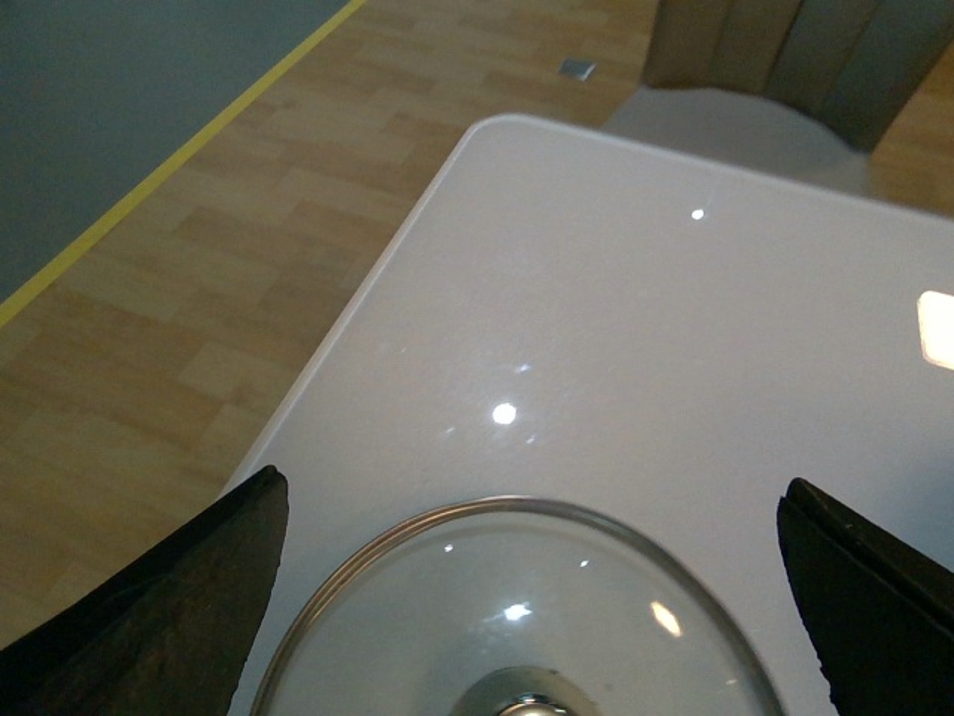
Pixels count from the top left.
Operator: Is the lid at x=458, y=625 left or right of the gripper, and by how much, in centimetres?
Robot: left by 1.8 centimetres
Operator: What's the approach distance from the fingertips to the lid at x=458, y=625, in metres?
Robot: about 0.109 metres
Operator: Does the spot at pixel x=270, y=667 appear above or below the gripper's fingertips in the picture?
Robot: below
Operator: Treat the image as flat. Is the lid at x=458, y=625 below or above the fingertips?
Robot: below
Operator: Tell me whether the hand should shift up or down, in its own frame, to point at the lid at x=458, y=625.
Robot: down
